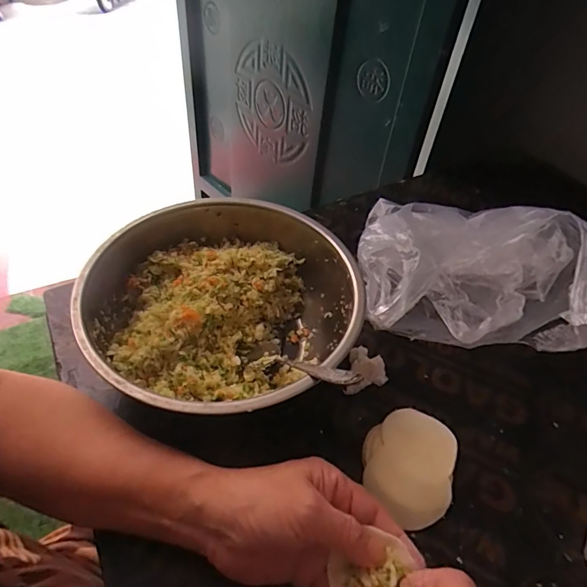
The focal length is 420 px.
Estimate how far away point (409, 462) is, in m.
0.330
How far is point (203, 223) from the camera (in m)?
0.360
